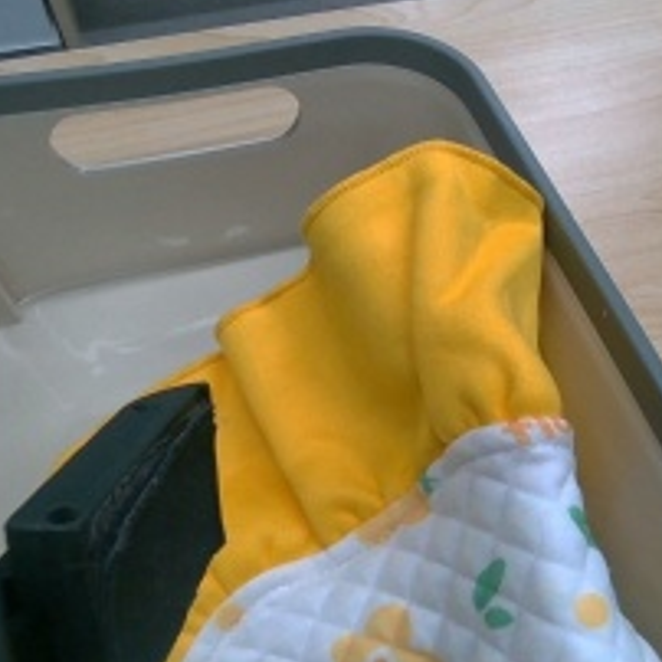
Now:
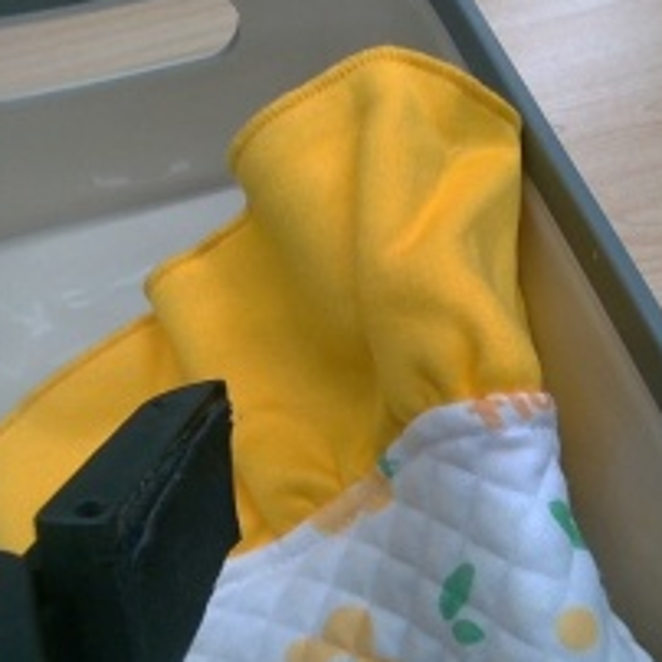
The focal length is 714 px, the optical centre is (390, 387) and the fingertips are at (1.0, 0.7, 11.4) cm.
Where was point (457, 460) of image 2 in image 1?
[491, 473]
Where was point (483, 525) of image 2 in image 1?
[513, 526]
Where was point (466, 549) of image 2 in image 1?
[498, 547]
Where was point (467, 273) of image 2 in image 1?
[503, 320]
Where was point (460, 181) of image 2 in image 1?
[495, 248]
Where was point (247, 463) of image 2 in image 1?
[300, 483]
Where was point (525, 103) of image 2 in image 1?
[546, 188]
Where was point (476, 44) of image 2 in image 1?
[504, 138]
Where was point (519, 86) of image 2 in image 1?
[540, 175]
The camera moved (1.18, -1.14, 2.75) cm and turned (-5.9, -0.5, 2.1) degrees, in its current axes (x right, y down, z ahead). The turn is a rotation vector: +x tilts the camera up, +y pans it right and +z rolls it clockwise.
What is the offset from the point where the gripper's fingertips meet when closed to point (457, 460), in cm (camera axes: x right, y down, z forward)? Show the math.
In image 1: (491, 473)
Lens distortion: small
Without the rotation = (491, 473) rotated by (5.9, 0.5, -2.1) degrees = (498, 395)
Shift in y = 395 − 460 = -65 px
Pixels from centre = 395 − 387 = 8 px
Depth = (focal length × move down − pixels from centre × move ahead) ÷ shift = (714 × (-1.14) − 8 × 2.75) ÷ (-65) = (-813.96 − 22) ÷ (-65) = -835.96 ÷ (-65) = 12.9 cm
Right of the camera = (x − centre x) × depth ÷ focal length = (457 − 390) × 12.9 ÷ 714 = 1.2 cm
Down from the camera = (y − centre y) × depth ÷ focal length = (460 − 387) × 12.9 ÷ 714 = 1.3 cm
Offset = (right, down, depth) − fingertips = (1.2, 1.3, 12.9) − (1.0, 0.7, 11.4) = (0.2, 0.6, 1.5) cm
Would closing now pinch that exact spot? maybe
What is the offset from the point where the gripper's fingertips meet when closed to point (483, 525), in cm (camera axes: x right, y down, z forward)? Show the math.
In image 1: (513, 526)
Lens distortion: small
Without the rotation = (513, 526) rotated by (5.9, 0.5, -2.1) degrees = (521, 446)
Shift in y = 446 − 525 = -79 px
Pixels from centre = 446 − 387 = 59 px
Depth = (focal length × move down − pixels from centre × move ahead) ÷ shift = (714 × (-1.14) − 59 × 2.75) ÷ (-79) = (-813.96 − 162.25) ÷ (-79) = -976.21 ÷ (-79) = 12.4 cm
Right of the camera = (x − centre x) × depth ÷ focal length = (483 − 390) × 12.4 ÷ 714 = 1.6 cm
Down from the camera = (y − centre y) × depth ÷ focal length = (525 − 387) × 12.4 ÷ 714 = 2.4 cm
Offset = (right, down, depth) − fingertips = (1.6, 2.4, 12.4) − (1.0, 0.7, 11.4) = (0.6, 1.7, 1.0) cm
Would closing now pinch that exact spot? no
